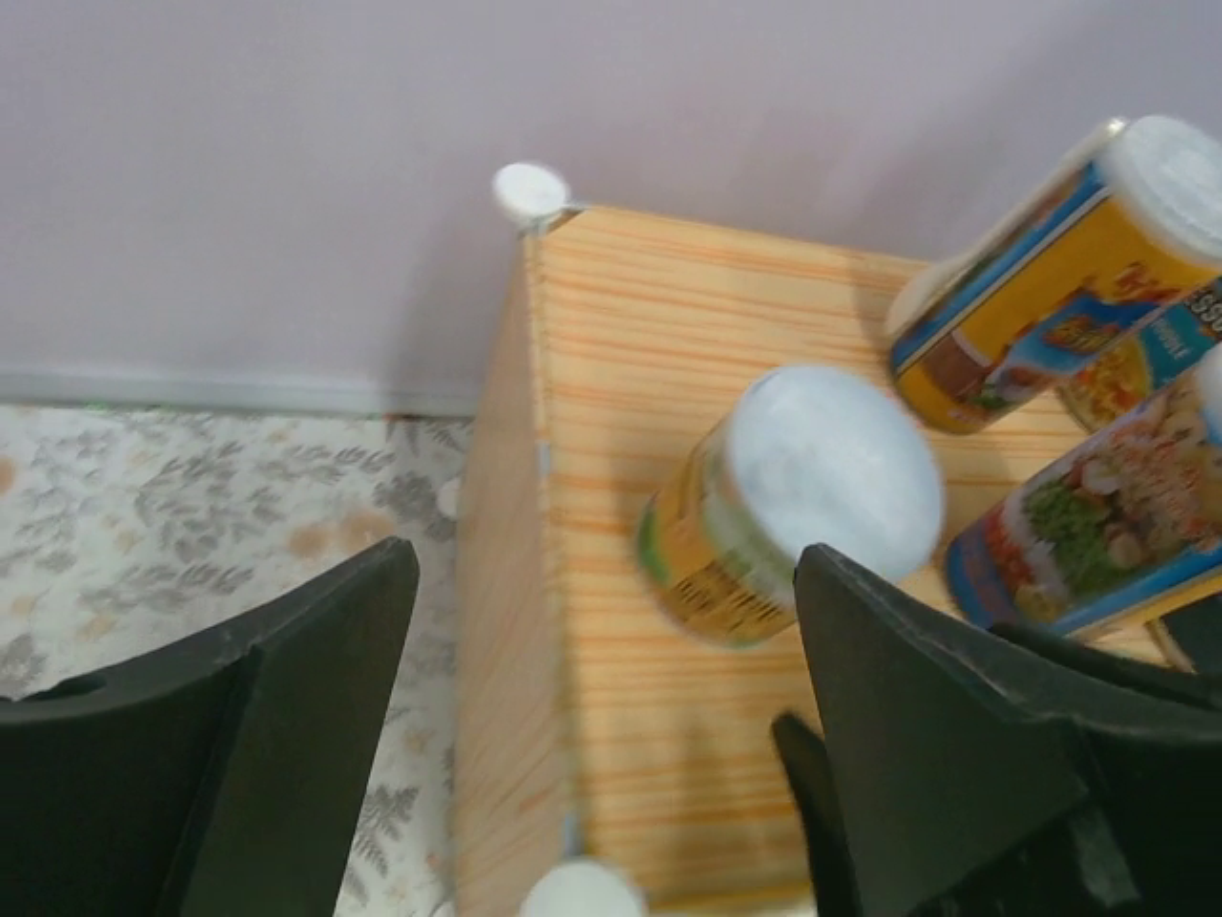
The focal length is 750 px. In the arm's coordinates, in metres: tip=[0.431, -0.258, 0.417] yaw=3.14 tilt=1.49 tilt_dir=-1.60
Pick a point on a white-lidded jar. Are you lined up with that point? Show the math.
White-lidded jar: pixel (816, 459)
Spot straight below the gripper: (397, 846)
Error right in the picture ≈ 0.078 m
Error up in the picture ≈ 0.062 m
Picture right, in the arm's axes = (cos(yaw), sin(yaw)) = (cos(3.14), sin(3.14)) = (-1.000, 0.002)
Picture up, in the arm's axes = (-sin(yaw), cos(yaw)) = (-0.002, -1.000)
Move = error right × picture right + error up × picture up = 0.078 × (-1.000, 0.002) + 0.062 × (-0.002, -1.000) = (-0.078, -0.062) m
Target = tip + move = (0.431, -0.258) + (-0.078, -0.062) = (0.353, -0.320) m
Length of the move = √((-0.078)² + (-0.062)²) = 0.100 m
Lined up (within 0.02 m)? 0.100 ≥ 0.02, so no
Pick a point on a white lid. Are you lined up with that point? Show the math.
White lid: pixel (1159, 163)
Spot straight below the gripper: (397, 846)
Error right in the picture ≈ 0.197 m
Error up in the picture ≈ 0.172 m
Picture right, in the arm's axes = (cos(yaw), sin(yaw)) = (cos(3.14), sin(3.14)) = (-1.000, 0.002)
Picture up, in the arm's axes = (-sin(yaw), cos(yaw)) = (-0.002, -1.000)
Move = error right × picture right + error up × picture up = 0.197 × (-1.000, 0.002) + 0.172 × (-0.002, -1.000) = (-0.197, -0.172) m
Target = tip + move = (0.431, -0.258) + (-0.197, -0.172) = (0.234, -0.430) m
Length of the move = √((-0.197)² + (-0.172)²) = 0.262 m
Lined up (within 0.02 m)? 0.262 ≥ 0.02, so no
